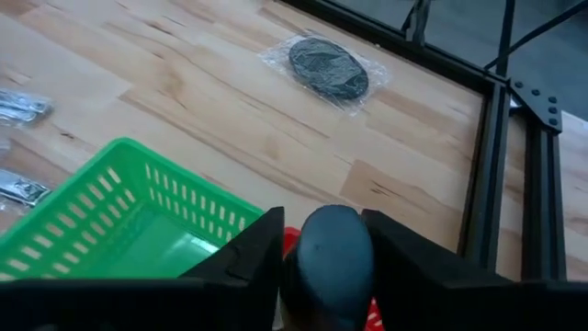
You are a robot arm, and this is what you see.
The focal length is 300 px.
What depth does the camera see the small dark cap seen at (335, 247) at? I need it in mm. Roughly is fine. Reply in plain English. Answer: Roughly 80 millimeters.
